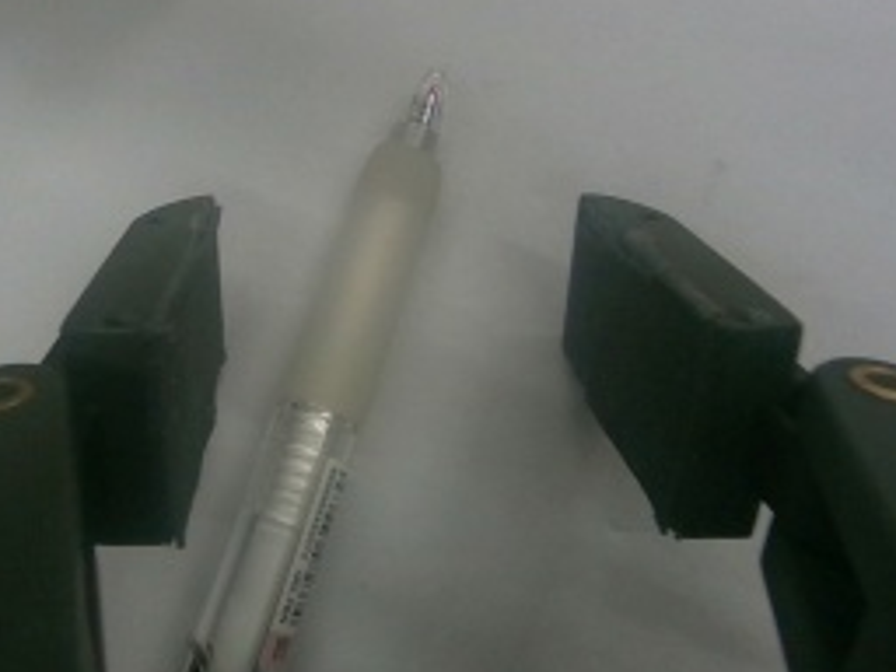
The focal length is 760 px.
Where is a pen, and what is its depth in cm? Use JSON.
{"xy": [264, 586], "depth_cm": 9.3}
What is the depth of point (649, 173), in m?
0.12
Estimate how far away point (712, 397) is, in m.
0.07
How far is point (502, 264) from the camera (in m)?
0.11
